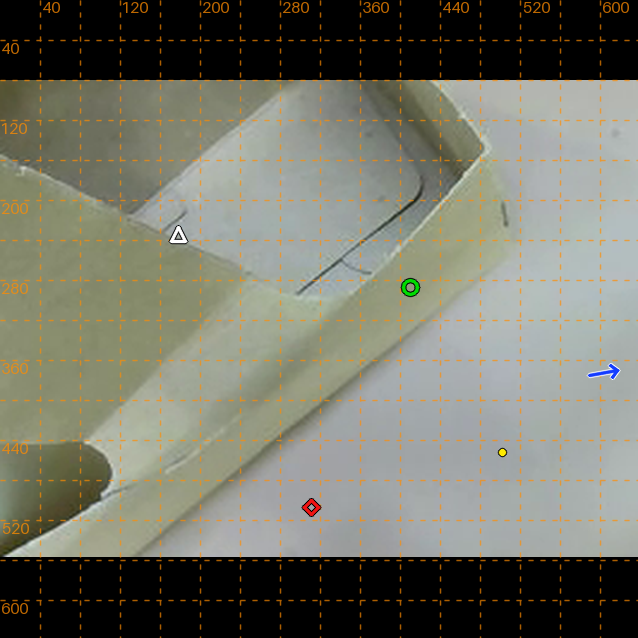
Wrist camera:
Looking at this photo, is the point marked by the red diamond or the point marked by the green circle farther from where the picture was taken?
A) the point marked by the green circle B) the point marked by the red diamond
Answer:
B)
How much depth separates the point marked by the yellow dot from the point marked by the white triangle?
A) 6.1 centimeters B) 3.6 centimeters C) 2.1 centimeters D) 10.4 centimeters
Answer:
B)
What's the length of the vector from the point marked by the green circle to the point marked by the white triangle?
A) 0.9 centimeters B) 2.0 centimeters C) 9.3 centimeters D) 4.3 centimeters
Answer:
C)
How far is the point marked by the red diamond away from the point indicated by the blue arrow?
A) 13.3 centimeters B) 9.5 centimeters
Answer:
B)
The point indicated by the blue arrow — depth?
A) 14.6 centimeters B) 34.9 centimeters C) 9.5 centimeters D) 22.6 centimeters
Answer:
D)
